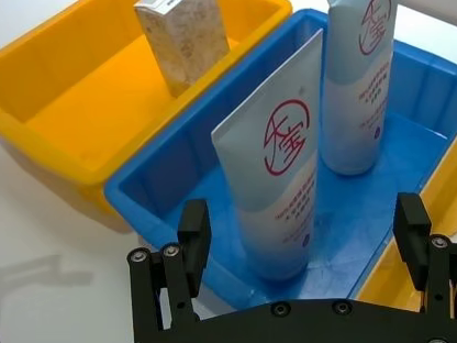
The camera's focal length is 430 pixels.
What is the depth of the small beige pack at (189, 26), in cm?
35.8
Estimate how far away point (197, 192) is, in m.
0.345
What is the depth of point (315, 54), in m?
0.193
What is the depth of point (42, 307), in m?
0.311
